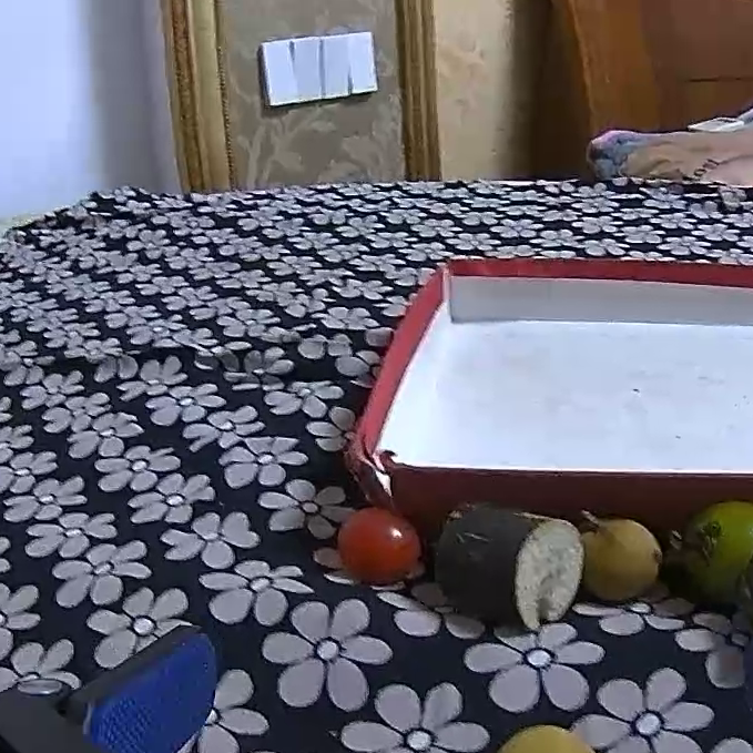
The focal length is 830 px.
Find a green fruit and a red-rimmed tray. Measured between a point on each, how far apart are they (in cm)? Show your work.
Green fruit: pixel (728, 535), depth ≈ 25.2 cm
Red-rimmed tray: pixel (537, 384), depth ≈ 39.1 cm
Offset in the image plane ≈ 7.5 cm
Depth offset = 39.1 - 25.2 = 13.9 cm
Distance = √(offset in the image plane² + depth offset²) = √(7.5² + 13.9²) = 15.8 cm
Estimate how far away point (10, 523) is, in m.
0.301
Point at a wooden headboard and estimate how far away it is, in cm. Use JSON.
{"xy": [672, 29], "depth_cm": 139.7}
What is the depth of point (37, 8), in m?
0.850
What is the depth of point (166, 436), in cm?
36.5
